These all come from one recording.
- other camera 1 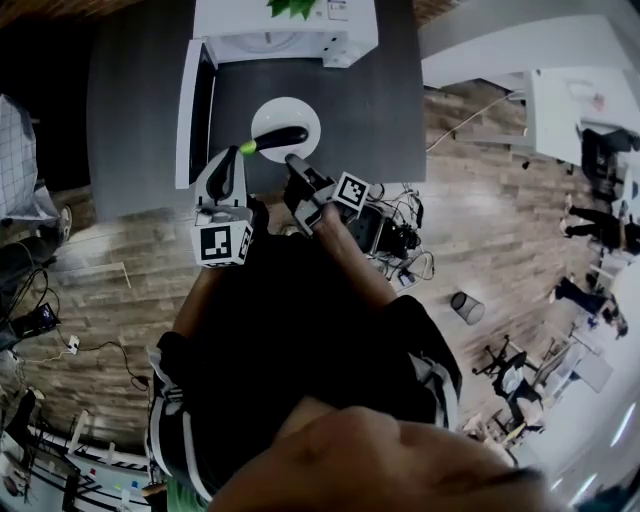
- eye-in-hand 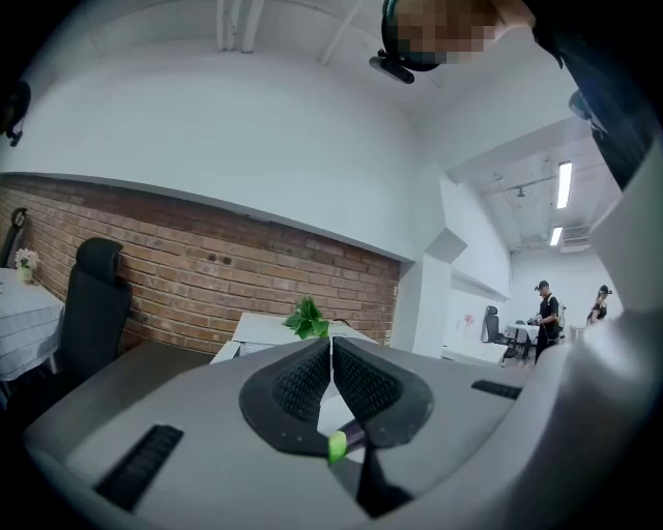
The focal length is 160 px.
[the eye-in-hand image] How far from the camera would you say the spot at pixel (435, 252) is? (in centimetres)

Approximately 93.9 centimetres.

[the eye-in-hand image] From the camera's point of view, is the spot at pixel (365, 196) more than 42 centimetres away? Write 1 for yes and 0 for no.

1

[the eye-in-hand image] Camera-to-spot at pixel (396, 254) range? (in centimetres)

Depth: 86.5 centimetres.

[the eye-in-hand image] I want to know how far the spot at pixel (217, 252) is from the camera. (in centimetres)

About 59.5 centimetres from the camera.

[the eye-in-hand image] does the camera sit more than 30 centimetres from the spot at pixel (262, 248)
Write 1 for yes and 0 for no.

1

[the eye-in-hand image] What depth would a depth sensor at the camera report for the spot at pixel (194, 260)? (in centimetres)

About 54.8 centimetres.

